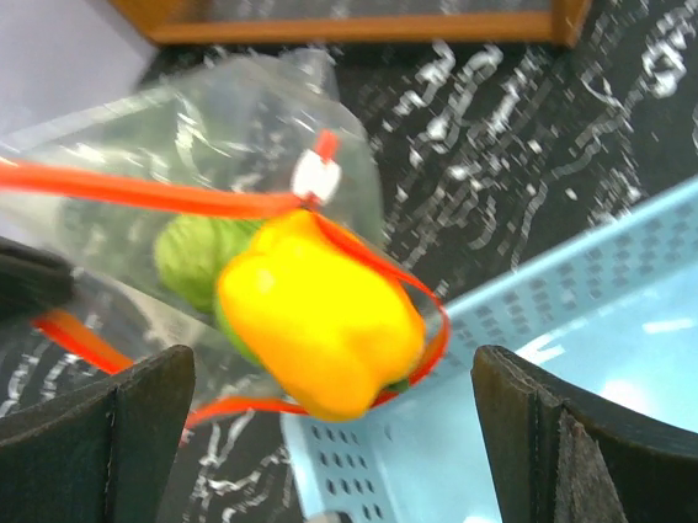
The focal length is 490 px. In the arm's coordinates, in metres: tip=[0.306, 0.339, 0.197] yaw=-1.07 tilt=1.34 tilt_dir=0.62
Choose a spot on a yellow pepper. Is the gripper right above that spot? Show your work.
Yellow pepper: at (336, 331)
Spot straight below the gripper: (464, 436)
Error right in the image ≈ -0.010 m
Error up in the image ≈ 0.017 m
Image right, in the arm's axes = (cos(yaw), sin(yaw)) = (cos(-1.07), sin(-1.07)) = (0.480, -0.877)
Image up, in the arm's axes = (-sin(yaw), cos(yaw)) = (0.877, 0.480)
Move = error right × image right + error up × image up = -0.010 × (0.480, -0.877) + 0.017 × (0.877, 0.480) = (0.010, 0.017) m
New position = tip + move = (0.306, 0.339) + (0.010, 0.017) = (0.316, 0.356) m
Length of the move = √(0.010² + 0.017²) = 0.01972 m
Lined up (within 0.02 m)? 0.01972 < 0.02, so yes
